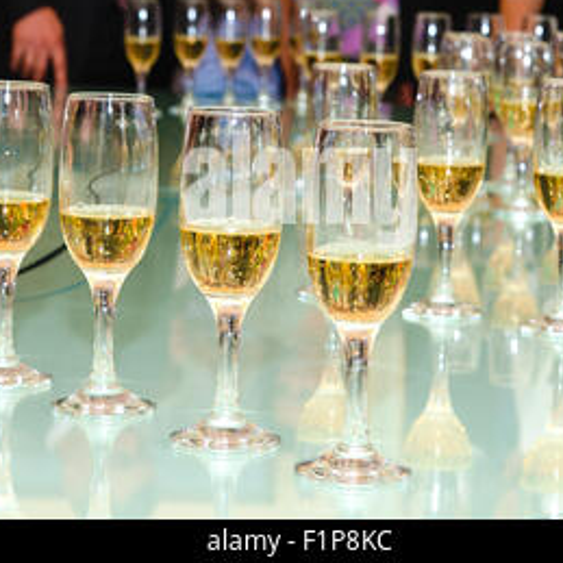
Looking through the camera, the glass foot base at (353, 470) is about 137.4 centimetres away.
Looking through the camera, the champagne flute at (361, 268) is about 137.0 centimetres away.
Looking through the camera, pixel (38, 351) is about 162.5 centimetres away.
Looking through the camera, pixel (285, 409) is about 151.2 centimetres away.
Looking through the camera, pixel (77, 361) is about 160.0 centimetres away.
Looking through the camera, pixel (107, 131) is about 148.1 centimetres away.
